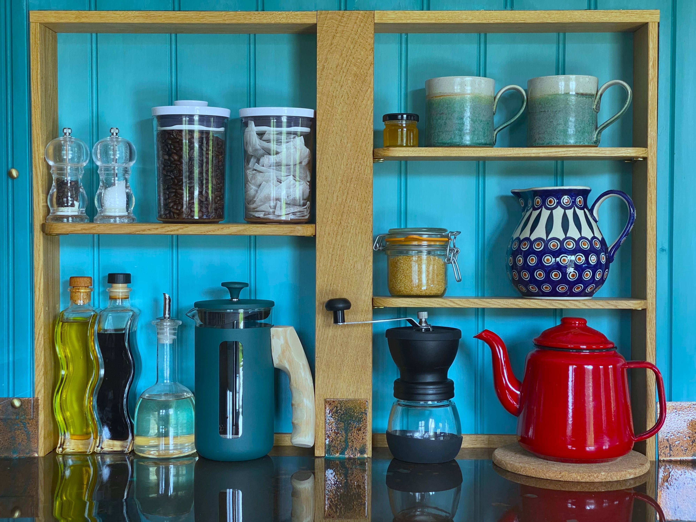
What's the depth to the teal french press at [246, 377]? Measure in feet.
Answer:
Its depth is about 4.1 feet.
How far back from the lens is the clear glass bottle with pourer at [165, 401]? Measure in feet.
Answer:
Approximately 4.2 feet.
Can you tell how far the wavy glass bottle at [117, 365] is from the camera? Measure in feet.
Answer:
Approximately 4.3 feet.
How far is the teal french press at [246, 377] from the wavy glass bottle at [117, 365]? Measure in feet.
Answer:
It's about 0.6 feet.
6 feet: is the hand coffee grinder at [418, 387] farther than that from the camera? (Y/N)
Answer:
N
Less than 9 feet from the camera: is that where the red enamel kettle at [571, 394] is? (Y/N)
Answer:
Y
